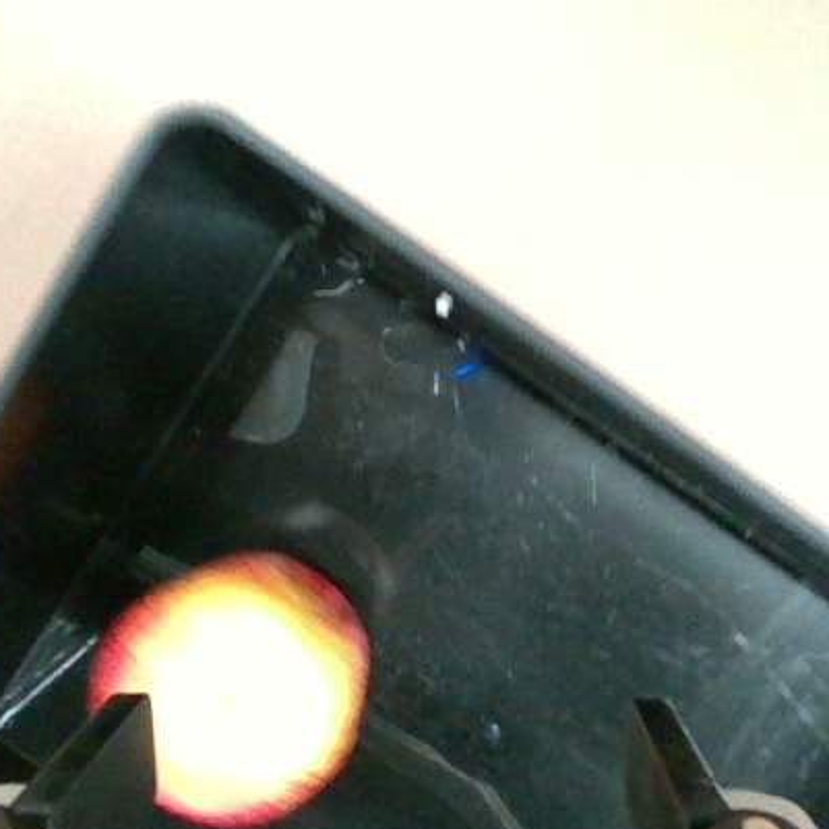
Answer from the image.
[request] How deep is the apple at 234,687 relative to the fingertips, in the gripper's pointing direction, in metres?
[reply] 0.05 m
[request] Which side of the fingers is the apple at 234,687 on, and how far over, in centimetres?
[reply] Left by 4 cm
